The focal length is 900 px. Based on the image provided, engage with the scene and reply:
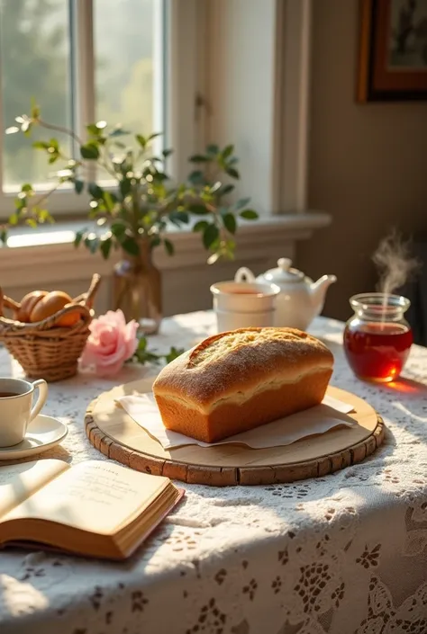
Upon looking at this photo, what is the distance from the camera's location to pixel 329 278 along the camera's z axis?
1765mm

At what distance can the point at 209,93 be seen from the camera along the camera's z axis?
8.84 feet

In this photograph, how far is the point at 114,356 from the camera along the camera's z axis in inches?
60.3

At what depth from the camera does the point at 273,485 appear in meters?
1.11

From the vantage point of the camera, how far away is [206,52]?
266cm

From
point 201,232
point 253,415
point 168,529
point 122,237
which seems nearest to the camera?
point 168,529

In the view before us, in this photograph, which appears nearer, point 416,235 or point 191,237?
point 191,237

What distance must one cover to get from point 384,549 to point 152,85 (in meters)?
1.83

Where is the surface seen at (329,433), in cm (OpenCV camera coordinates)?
(16, 16, 124)

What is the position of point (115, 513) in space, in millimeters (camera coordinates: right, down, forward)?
(-103, 209, 956)

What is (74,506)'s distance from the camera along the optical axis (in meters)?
0.96

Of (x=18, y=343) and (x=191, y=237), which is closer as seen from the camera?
(x=18, y=343)

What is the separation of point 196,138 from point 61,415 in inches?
59.5

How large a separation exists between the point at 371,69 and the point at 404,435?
170cm

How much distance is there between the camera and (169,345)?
69.1 inches

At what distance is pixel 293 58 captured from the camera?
8.21 feet

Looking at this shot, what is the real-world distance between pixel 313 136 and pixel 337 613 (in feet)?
6.14

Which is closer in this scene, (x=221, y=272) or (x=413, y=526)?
(x=413, y=526)

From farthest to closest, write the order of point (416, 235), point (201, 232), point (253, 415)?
point (416, 235) → point (201, 232) → point (253, 415)

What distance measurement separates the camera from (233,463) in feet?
3.70

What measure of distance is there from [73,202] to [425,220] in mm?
1228

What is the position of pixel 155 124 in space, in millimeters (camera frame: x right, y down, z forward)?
(-169, -561, 2633)

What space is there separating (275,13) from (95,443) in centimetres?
160
